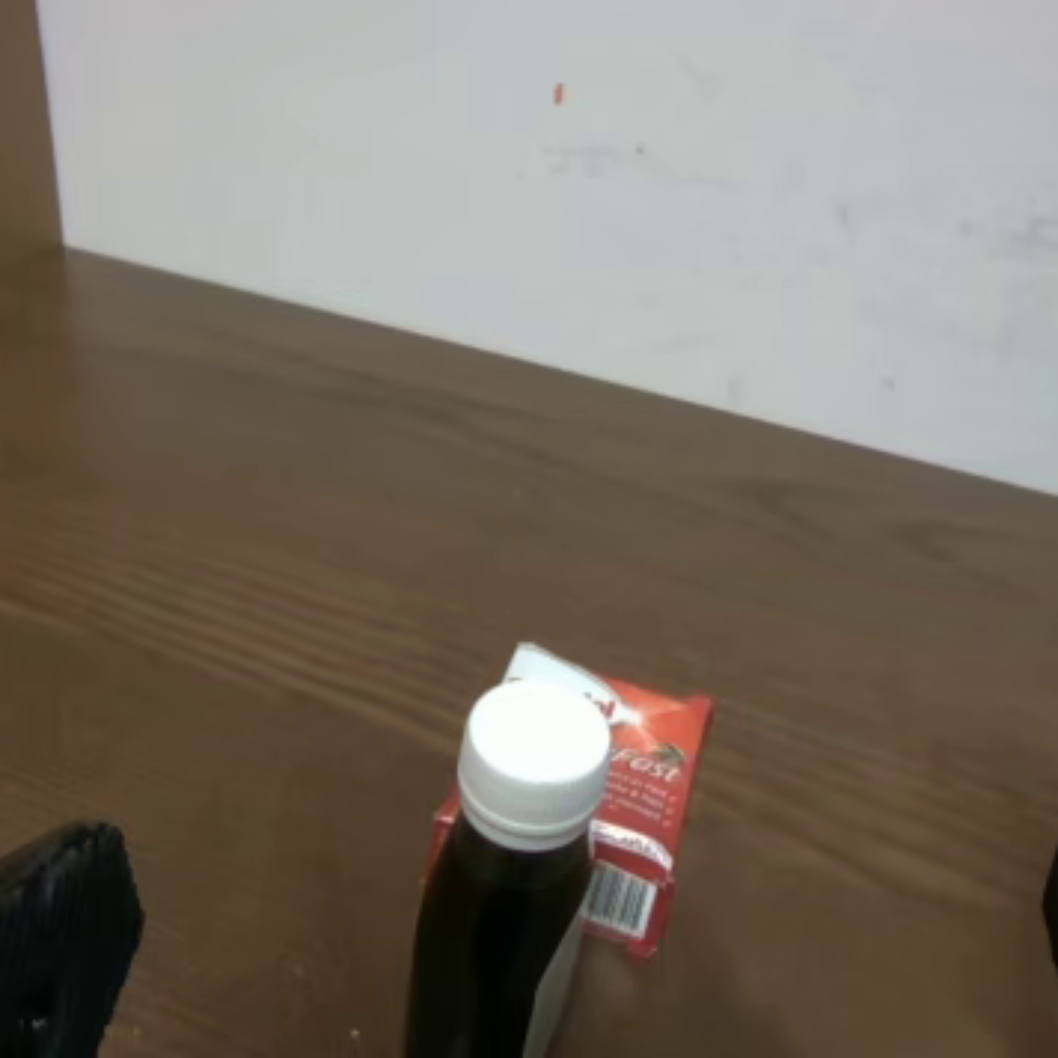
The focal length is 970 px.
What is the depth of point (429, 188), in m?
0.618
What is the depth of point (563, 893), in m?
0.203
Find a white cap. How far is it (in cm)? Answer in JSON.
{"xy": [533, 765], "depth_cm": 18.6}
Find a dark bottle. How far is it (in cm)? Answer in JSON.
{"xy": [497, 922], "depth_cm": 19.7}
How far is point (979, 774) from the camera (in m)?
0.369
